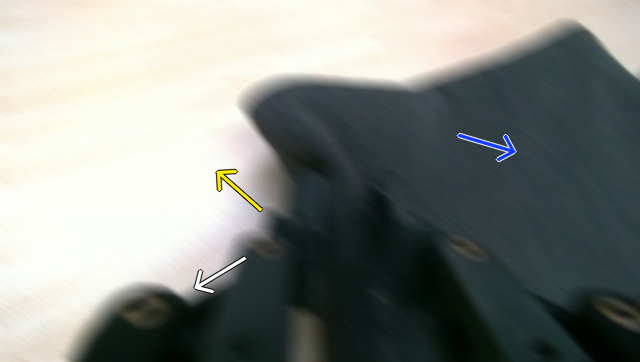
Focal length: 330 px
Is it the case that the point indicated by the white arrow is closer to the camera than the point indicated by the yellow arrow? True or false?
True
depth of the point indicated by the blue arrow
14.1 cm
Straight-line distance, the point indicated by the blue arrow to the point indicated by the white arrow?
13.8 cm
